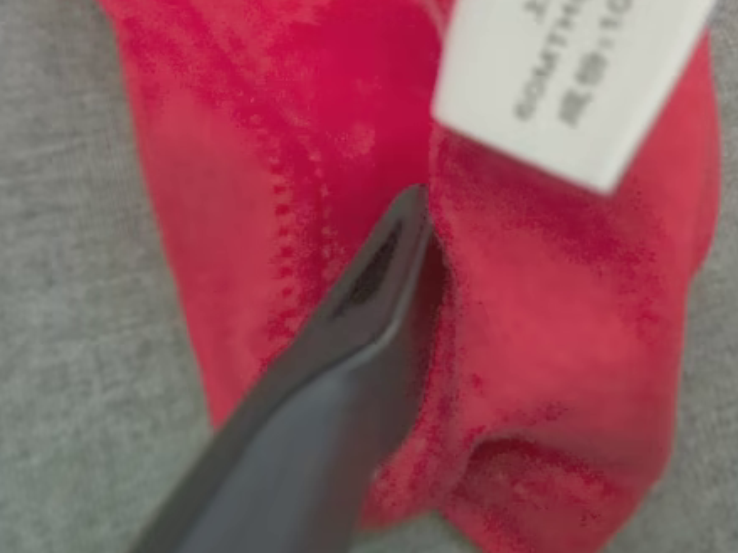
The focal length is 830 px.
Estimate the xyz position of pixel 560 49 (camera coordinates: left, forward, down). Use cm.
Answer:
(-1.5, 6.4, -1.9)

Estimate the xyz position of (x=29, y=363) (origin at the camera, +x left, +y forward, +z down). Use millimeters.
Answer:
(37, 106, 9)

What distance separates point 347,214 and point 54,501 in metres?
0.044

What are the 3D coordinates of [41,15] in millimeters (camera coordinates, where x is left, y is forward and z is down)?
(43, 119, -35)

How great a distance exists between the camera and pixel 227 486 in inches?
2.90

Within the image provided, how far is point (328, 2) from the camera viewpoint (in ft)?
0.385

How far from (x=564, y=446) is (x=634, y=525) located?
0.067ft

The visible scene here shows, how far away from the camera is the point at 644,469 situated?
9.5cm

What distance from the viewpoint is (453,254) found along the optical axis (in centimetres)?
9.1

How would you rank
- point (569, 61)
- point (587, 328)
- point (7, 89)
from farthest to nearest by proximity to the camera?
1. point (7, 89)
2. point (587, 328)
3. point (569, 61)

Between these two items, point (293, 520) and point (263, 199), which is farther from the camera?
point (263, 199)

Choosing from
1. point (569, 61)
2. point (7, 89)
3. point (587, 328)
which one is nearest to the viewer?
point (569, 61)

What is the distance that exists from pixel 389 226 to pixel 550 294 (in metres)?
0.021

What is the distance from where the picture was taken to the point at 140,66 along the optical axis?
0.112 metres

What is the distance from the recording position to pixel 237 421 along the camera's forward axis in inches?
3.12

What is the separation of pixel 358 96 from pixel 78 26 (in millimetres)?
38

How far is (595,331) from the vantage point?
8.8 centimetres

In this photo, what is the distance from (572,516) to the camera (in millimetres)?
100

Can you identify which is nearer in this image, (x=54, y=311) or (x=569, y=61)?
(x=569, y=61)

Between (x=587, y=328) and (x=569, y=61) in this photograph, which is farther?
(x=587, y=328)

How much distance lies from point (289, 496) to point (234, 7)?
71 mm

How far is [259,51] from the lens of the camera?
0.115 m
